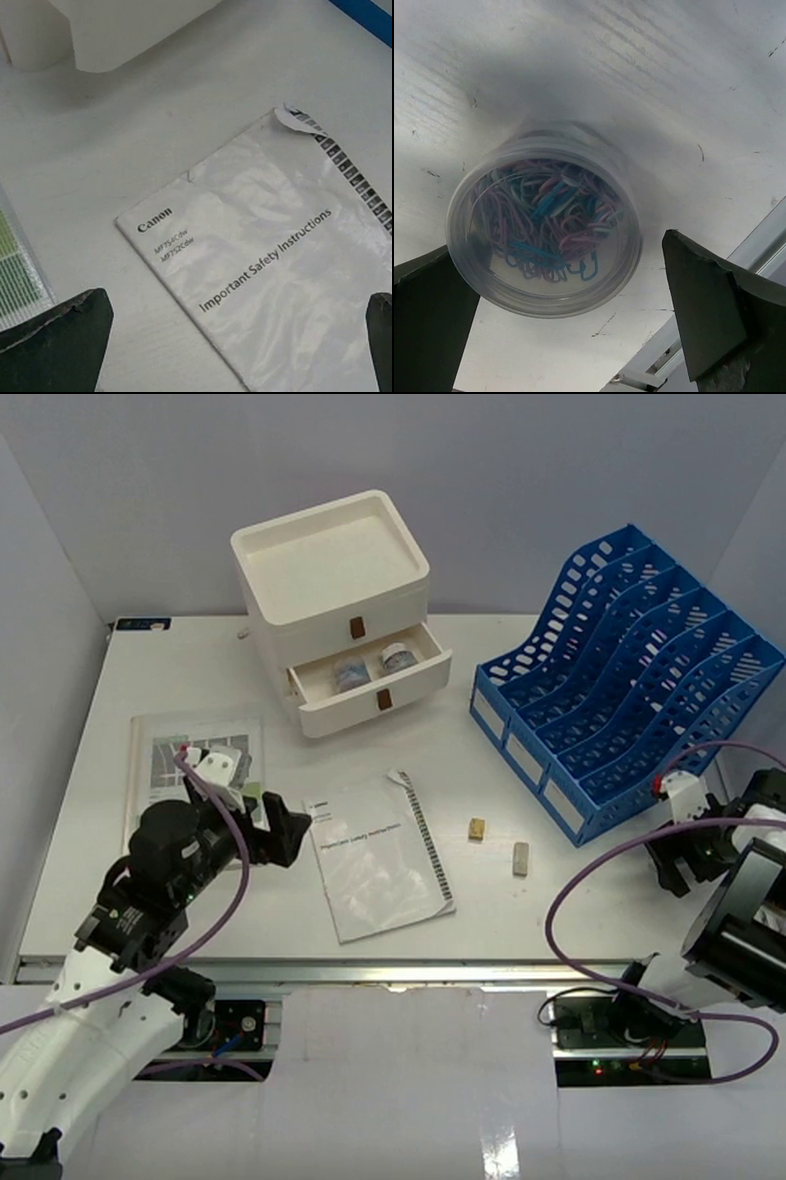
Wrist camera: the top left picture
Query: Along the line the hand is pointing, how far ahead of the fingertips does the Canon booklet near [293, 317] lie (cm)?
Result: 10.8 cm.
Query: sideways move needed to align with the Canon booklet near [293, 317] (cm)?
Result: Right by 3.5 cm.
